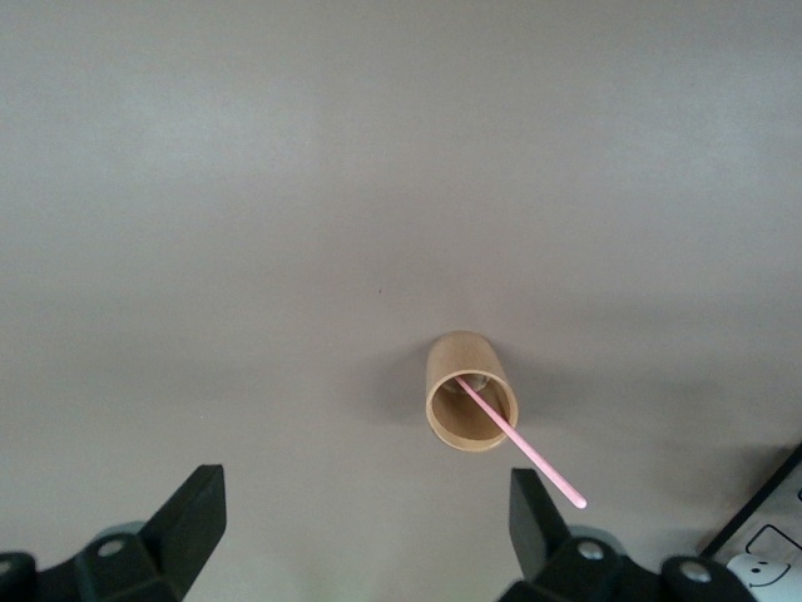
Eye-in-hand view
remaining stroke from fingertips to the bamboo cylinder (millimetres) ... 297
lateral correction for the bamboo cylinder (millimetres) ... right by 71
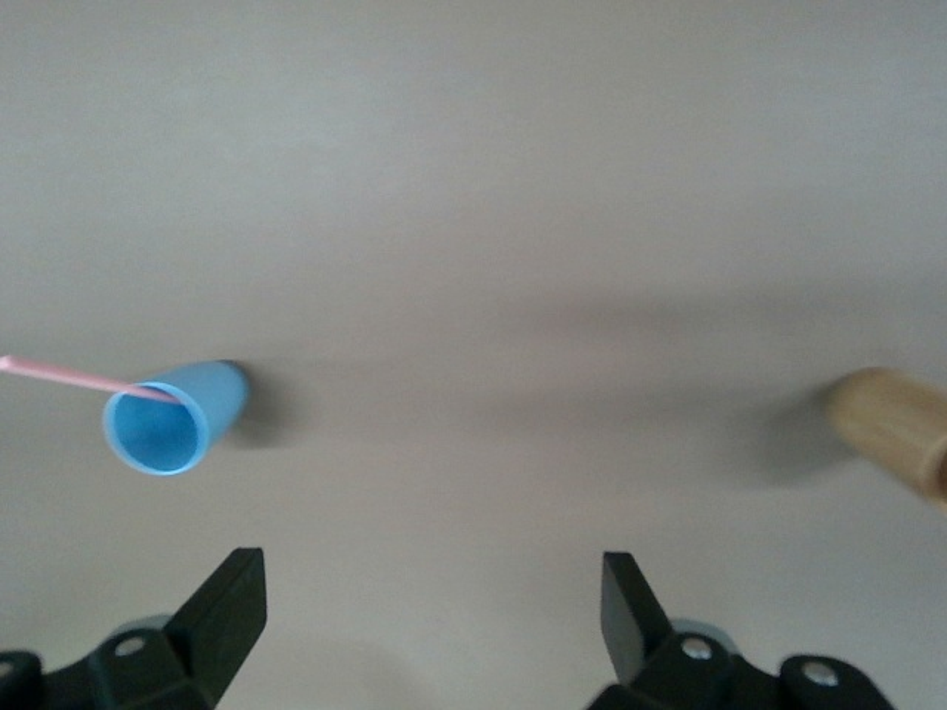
remaining stroke from fingertips to the blue cup (millimetres) ... 322
lateral correction for the pink chopstick (millimetres) ... left by 250
